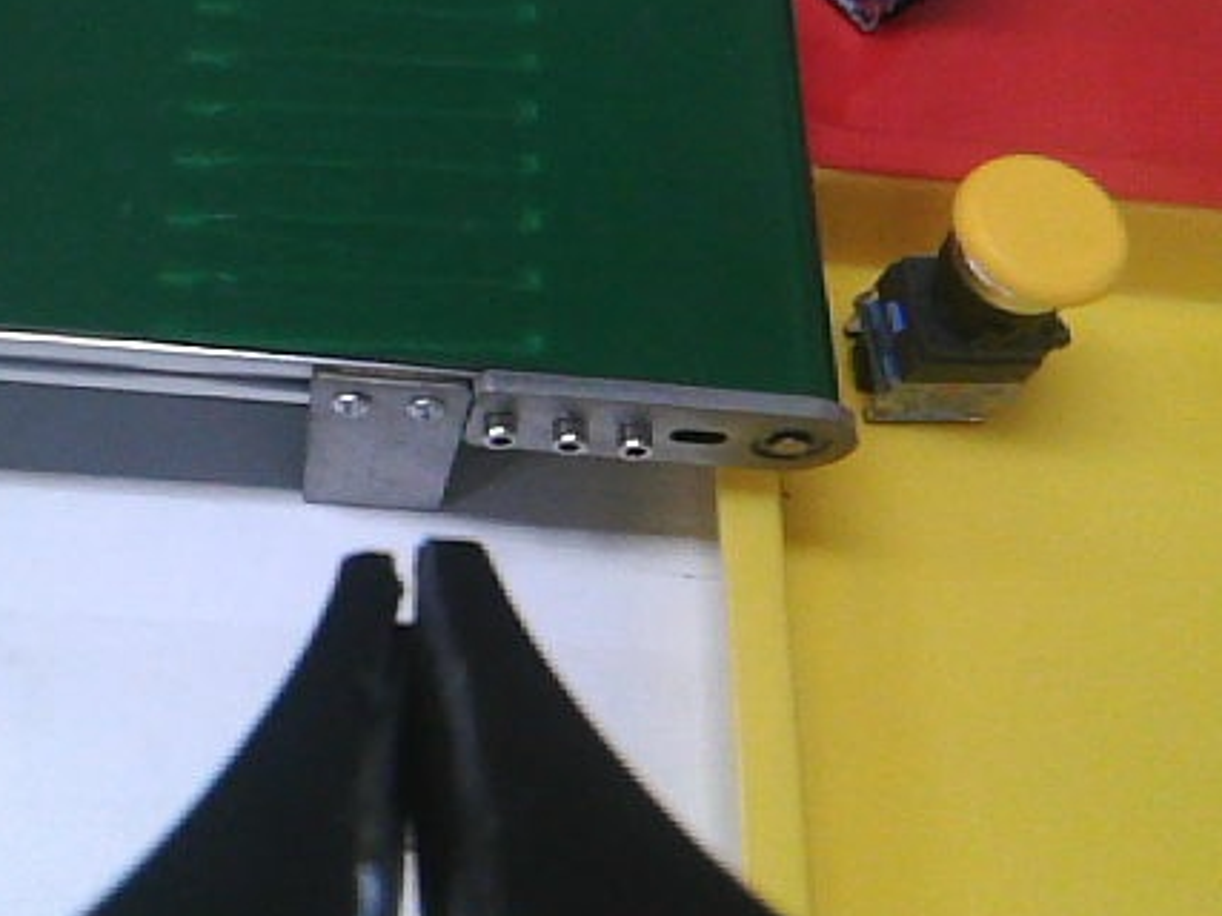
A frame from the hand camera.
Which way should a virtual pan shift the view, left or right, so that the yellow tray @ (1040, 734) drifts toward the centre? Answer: right
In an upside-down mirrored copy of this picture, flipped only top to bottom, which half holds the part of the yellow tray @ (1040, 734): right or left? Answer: right
